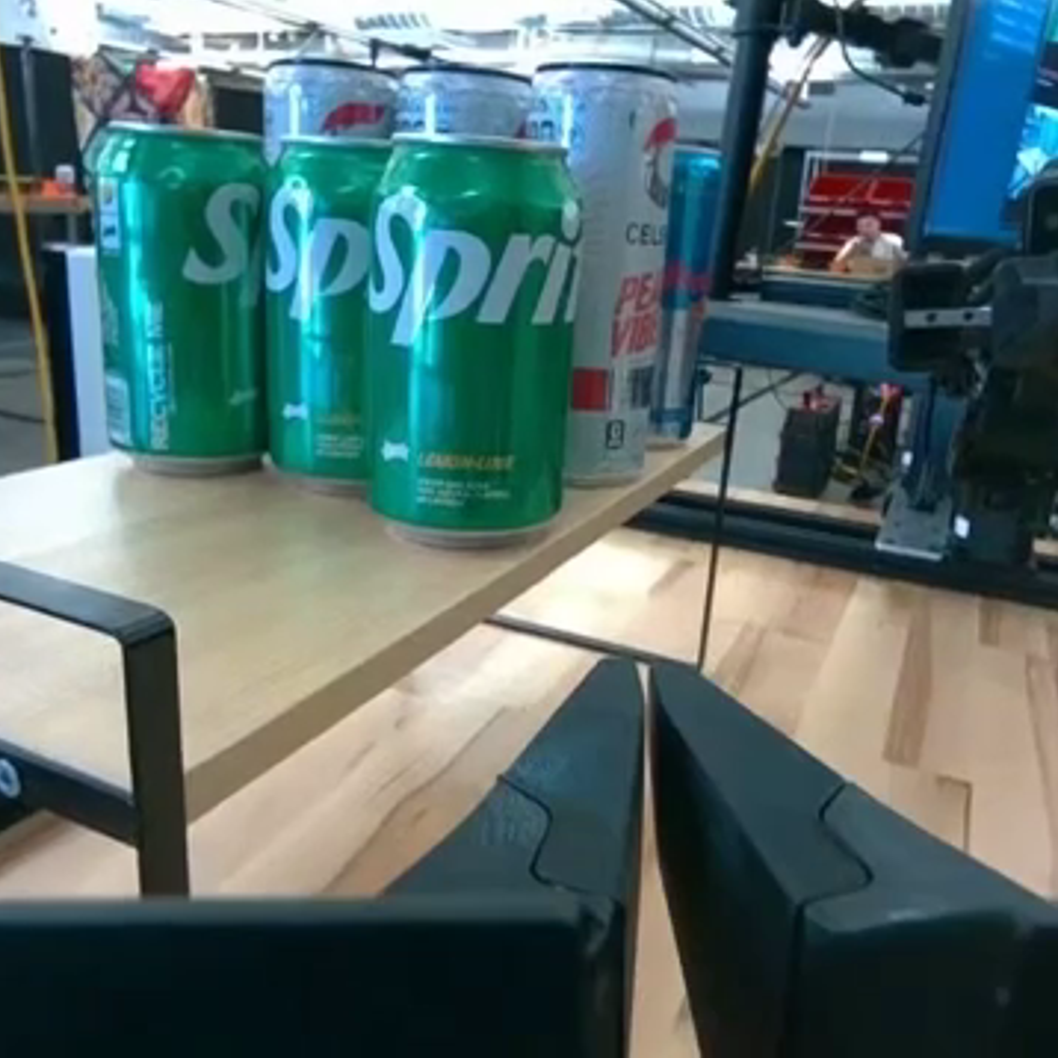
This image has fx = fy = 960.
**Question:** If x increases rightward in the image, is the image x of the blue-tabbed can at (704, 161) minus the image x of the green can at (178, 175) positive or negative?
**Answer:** positive

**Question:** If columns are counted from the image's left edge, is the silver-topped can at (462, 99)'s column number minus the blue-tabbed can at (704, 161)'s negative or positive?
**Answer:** negative

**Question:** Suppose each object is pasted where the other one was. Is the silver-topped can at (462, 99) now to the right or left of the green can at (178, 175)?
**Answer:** left

